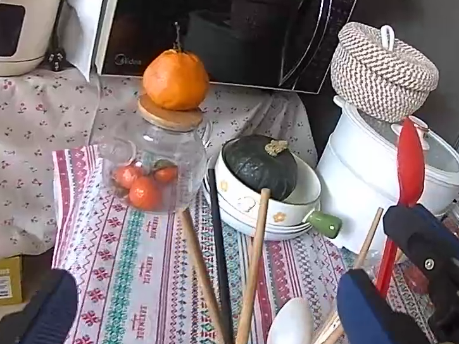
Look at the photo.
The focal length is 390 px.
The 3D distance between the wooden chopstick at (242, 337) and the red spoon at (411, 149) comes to 14.2 cm.
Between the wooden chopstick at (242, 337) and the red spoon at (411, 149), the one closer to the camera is the red spoon.
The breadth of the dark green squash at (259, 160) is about 9.9 cm.
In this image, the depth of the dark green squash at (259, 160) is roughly 48.1 cm.
